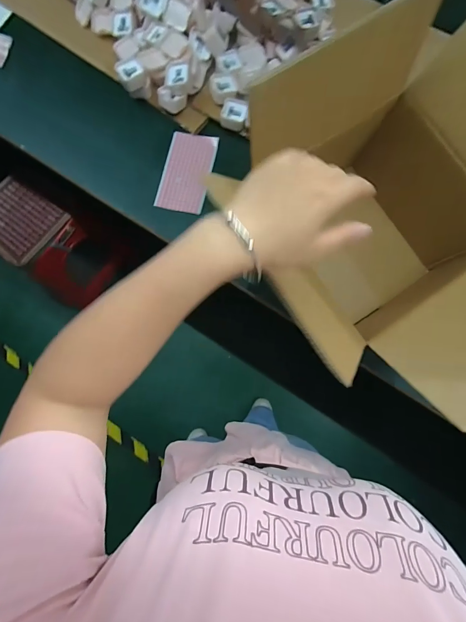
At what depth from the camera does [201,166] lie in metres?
0.747

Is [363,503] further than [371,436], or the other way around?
[371,436]

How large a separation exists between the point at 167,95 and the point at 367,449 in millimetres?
1231

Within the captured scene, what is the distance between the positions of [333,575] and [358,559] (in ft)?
0.073

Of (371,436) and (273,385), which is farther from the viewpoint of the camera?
(273,385)

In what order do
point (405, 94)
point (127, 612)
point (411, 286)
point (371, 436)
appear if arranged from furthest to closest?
point (371, 436) > point (411, 286) > point (405, 94) > point (127, 612)

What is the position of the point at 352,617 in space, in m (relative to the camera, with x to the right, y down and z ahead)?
(0.066, 0.167, 0.176)

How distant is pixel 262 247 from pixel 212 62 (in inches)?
29.36

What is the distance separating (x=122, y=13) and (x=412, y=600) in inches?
43.44

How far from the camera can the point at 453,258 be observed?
63.0cm

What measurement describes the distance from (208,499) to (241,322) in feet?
3.601

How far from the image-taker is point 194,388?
4.455 ft

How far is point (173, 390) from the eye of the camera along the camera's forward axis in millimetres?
1345

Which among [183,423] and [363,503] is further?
[183,423]

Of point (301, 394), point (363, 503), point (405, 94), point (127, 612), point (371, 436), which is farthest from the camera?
point (301, 394)

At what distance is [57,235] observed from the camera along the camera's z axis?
3.254 feet

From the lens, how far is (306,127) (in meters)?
0.452

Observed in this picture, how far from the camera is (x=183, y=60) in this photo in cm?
70.8

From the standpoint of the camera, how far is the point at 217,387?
1359 mm

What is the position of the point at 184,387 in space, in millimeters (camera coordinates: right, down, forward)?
(-204, 321, 1352)

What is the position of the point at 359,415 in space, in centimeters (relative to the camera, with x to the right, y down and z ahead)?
(45.0, 37.3, 114.5)

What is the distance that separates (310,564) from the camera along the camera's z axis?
201mm

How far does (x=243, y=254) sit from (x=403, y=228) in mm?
622
